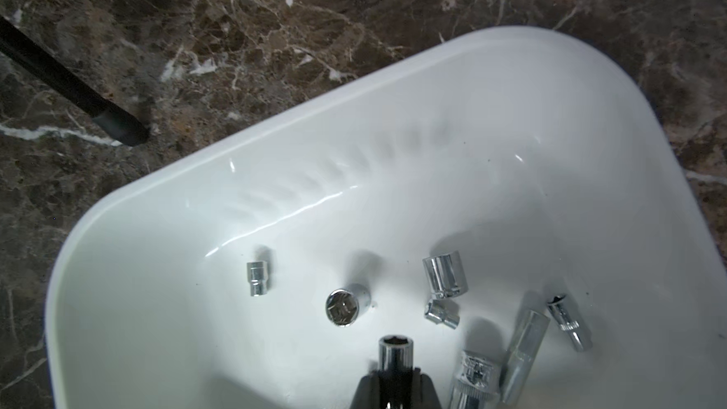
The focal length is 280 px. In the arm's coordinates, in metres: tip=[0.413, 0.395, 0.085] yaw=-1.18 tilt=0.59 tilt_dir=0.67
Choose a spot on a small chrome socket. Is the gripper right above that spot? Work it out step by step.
Small chrome socket: at (396, 356)
Going straight down, the gripper lands at: (393, 384)
Offset right in the picture ≈ 0.002 m
Offset up in the picture ≈ 0.010 m
Picture right, in the arm's axes = (cos(yaw), sin(yaw)) = (cos(-1.18), sin(-1.18)) = (0.381, -0.925)
Picture up, in the arm's axes = (-sin(yaw), cos(yaw)) = (0.925, 0.381)
Move = offset right × picture right + offset up × picture up = 0.002 × (0.381, -0.925) + 0.010 × (0.925, 0.381) = (0.010, 0.002) m
Target = tip + move = (0.413, 0.395) + (0.010, 0.002) = (0.423, 0.397) m
Length of the move = √(0.010² + 0.002²) = 0.010 m
Lined up (within 0.02 m)? 0.010 < 0.02, so yes
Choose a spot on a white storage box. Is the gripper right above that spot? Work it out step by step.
White storage box: at (427, 144)
Going straight down, the gripper lands at: (393, 384)
Offset right in the picture ≈ 0.010 m
Offset up in the picture ≈ 0.097 m
Picture right, in the arm's axes = (cos(yaw), sin(yaw)) = (cos(-1.18), sin(-1.18)) = (0.381, -0.925)
Picture up, in the arm's axes = (-sin(yaw), cos(yaw)) = (0.925, 0.381)
Move = offset right × picture right + offset up × picture up = 0.010 × (0.381, -0.925) + 0.097 × (0.925, 0.381) = (0.094, 0.028) m
Target = tip + move = (0.413, 0.395) + (0.094, 0.028) = (0.507, 0.423) m
Length of the move = √(0.094² + 0.028²) = 0.098 m
Lined up (within 0.02 m)? 0.098 ≥ 0.02, so no
